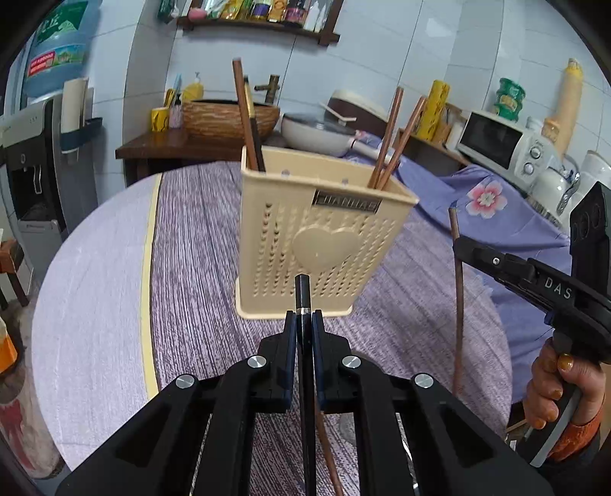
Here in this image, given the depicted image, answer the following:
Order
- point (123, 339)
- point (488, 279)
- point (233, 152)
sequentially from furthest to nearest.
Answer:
point (233, 152) > point (488, 279) > point (123, 339)

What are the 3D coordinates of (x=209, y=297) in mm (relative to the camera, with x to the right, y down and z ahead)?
(-105, 45, 240)

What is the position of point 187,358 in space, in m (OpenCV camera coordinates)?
(-0.108, 0.093, 0.181)

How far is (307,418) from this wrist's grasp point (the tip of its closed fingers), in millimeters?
57

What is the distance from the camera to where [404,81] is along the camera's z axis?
0.948 m

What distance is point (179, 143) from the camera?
0.652 m

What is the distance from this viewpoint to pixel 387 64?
87.7 cm

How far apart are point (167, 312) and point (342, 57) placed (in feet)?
4.179

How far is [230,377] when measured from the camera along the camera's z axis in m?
0.070

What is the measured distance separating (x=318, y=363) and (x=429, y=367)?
22.3 centimetres

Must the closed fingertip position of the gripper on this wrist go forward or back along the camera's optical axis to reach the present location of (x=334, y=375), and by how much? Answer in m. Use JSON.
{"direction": "back", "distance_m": 0.055}

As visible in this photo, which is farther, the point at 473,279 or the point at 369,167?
the point at 473,279

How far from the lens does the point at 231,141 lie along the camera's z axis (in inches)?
27.85

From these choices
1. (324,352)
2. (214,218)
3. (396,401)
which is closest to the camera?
(396,401)

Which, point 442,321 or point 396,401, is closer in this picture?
point 396,401

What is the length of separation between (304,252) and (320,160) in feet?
0.294

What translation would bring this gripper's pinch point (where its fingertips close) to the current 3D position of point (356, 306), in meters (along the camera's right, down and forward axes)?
(0.064, 0.027, 0.152)

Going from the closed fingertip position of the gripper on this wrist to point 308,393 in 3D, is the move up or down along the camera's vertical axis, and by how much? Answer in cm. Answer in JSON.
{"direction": "down", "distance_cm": 3.7}

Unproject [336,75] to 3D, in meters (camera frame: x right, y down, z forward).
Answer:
(0.157, -0.910, 0.912)

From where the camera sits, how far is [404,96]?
3.322 feet

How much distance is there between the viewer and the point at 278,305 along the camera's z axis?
0.761ft

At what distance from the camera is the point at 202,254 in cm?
28.7

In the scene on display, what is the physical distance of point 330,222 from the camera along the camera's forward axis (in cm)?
17.2

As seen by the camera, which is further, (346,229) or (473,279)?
(473,279)

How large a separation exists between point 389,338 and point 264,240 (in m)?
0.187

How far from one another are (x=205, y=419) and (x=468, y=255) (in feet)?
0.622

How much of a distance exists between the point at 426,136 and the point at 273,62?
2.842ft
